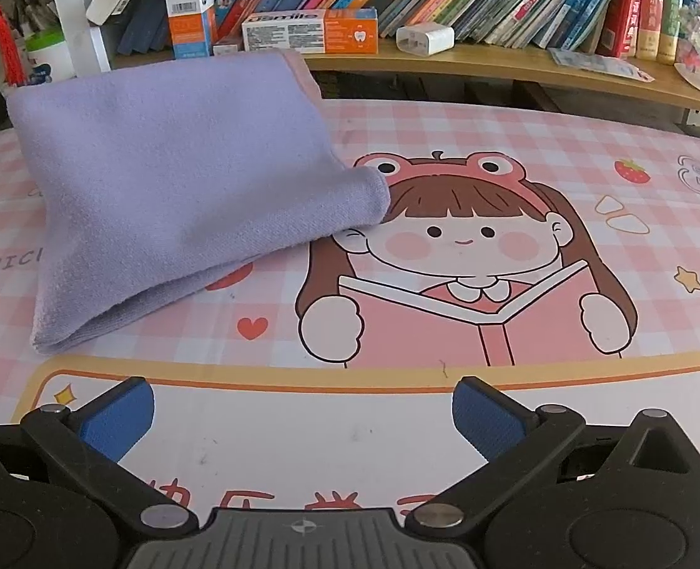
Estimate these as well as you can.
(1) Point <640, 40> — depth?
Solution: approximately 484 millimeters
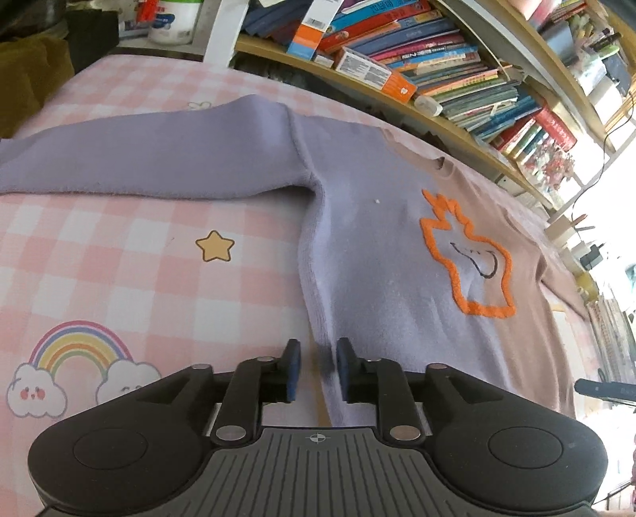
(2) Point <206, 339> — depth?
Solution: approximately 151 millimeters
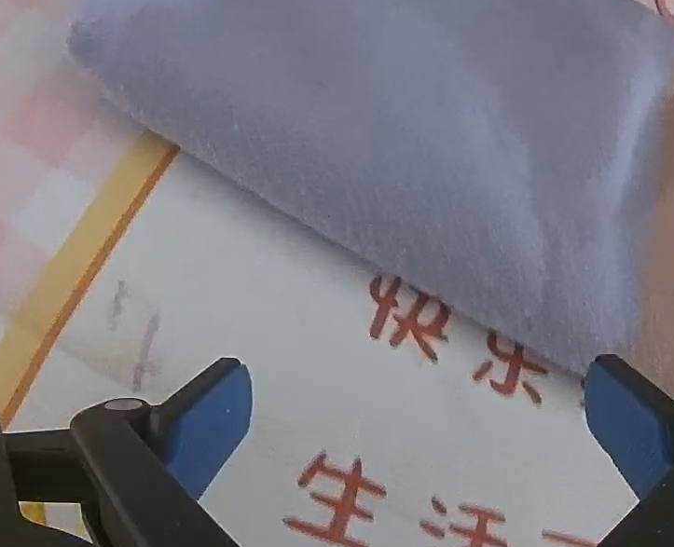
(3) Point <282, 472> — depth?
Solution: approximately 182 millimeters
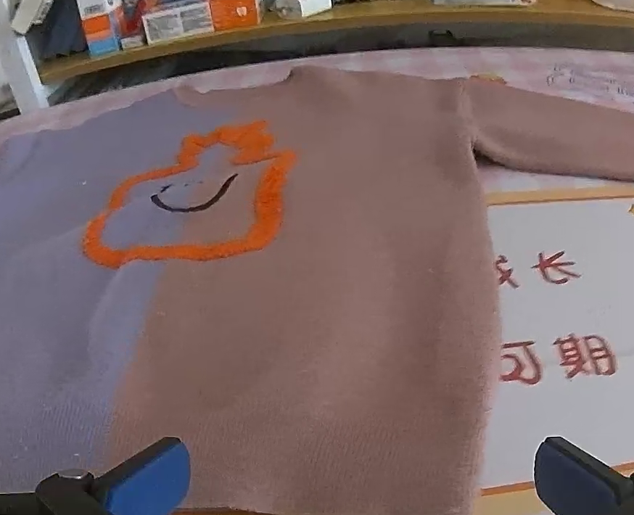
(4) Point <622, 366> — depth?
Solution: approximately 220 millimeters
